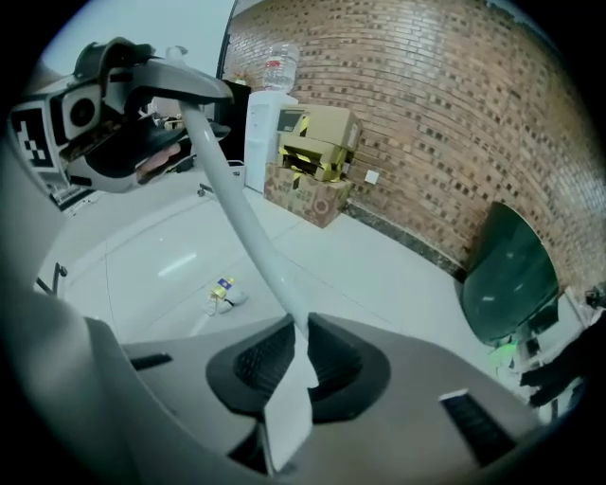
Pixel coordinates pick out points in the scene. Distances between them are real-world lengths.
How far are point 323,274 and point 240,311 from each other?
1.315ft

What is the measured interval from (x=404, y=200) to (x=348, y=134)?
630mm

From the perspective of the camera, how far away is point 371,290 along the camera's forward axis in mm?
651

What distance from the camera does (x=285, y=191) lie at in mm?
1011

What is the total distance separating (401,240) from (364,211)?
39.2 cm

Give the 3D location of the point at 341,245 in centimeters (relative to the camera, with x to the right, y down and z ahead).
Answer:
(24.6, 3.2, 87.9)

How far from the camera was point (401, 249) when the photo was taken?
100.2 centimetres

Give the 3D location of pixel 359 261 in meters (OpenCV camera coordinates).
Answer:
(0.333, 0.124, 0.797)

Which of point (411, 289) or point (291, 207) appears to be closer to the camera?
point (411, 289)

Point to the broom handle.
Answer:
[247,227]

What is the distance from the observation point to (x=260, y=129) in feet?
2.983

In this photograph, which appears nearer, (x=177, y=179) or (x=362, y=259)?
(x=362, y=259)

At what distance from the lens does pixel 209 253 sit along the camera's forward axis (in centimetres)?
62.9

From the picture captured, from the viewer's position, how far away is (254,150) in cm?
102.2

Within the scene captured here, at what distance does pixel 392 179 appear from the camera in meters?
0.915

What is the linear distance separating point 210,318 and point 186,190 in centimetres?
121.4

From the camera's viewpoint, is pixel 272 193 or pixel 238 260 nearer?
pixel 238 260

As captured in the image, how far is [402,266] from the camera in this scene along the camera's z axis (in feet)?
2.774
